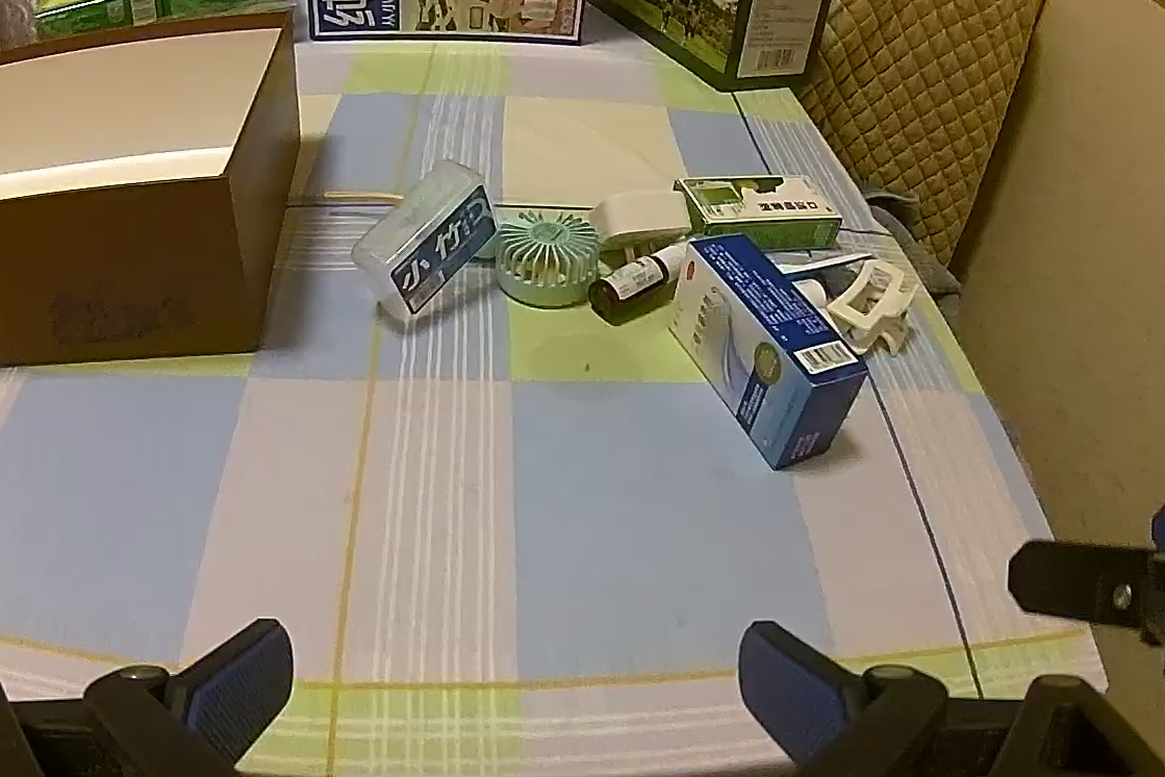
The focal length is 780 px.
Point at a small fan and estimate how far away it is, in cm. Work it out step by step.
Position in the image: (545, 251)
Edge pixels: (497, 257), (599, 260)
Span in the image = sqrt((599 - 497)^2 + (260 - 257)^2) = 102 px
True span ≈ 6.1 cm
Depth = focal length * true span / span in the image = 780 * 6.1 / 102 = 46.6 cm
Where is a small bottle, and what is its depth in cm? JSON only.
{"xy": [626, 294], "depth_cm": 44.9}
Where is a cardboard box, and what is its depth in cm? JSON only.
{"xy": [76, 199], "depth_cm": 32.9}
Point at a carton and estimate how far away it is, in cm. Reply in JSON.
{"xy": [758, 341], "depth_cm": 37.8}
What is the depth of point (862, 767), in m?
0.071
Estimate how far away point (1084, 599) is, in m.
0.146
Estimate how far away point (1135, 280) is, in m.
0.721
